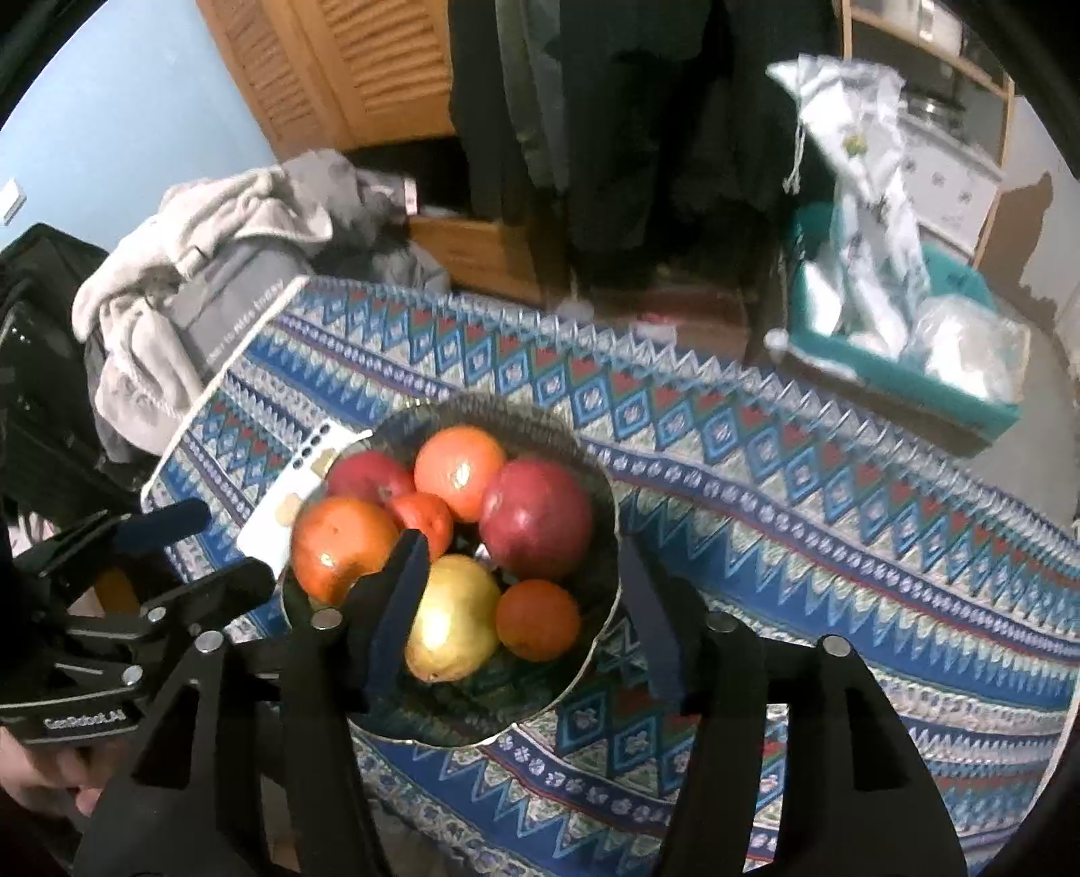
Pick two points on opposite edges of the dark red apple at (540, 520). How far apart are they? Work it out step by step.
Real span ≈ 6.5 cm
Edges: (482, 510), (592, 530)
Span in pixels = sqrt((592 - 482)^2 + (530 - 510)^2) = 112 px
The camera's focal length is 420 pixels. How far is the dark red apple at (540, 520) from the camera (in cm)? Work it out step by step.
Depth = focal length * real span / span in pixels = 420 * 6.5 / 112 = 24.4 cm
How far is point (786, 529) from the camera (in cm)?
23.1
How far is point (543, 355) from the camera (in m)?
0.347
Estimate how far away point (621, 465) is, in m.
0.290
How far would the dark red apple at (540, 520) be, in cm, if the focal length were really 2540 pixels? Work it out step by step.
Depth = focal length * real span / span in pixels = 2540 * 6.5 / 112 = 147.4 cm
